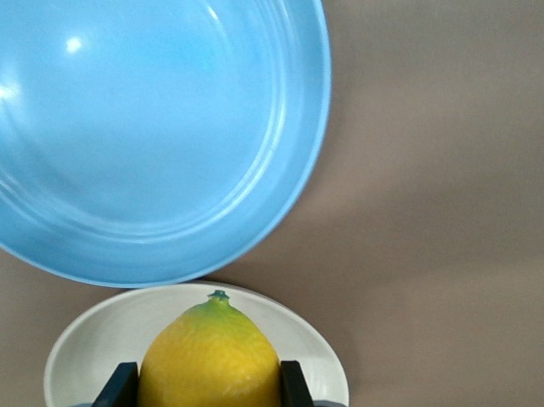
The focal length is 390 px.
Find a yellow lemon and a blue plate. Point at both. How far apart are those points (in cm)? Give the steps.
Yellow lemon: at (208, 401), depth ≈ 13.0 cm
Blue plate: at (126, 139), depth ≈ 19.3 cm
Difference across the image ≈ 11.3 cm
Depth difference = 19.3 − 13.0 = 6.3 cm
Total distance = √(difference across the image² + depth difference²) = √(11.3² + 6.3²) = 12.9 cm
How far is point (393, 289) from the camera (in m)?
0.24
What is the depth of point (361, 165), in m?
0.20
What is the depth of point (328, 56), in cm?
15.9
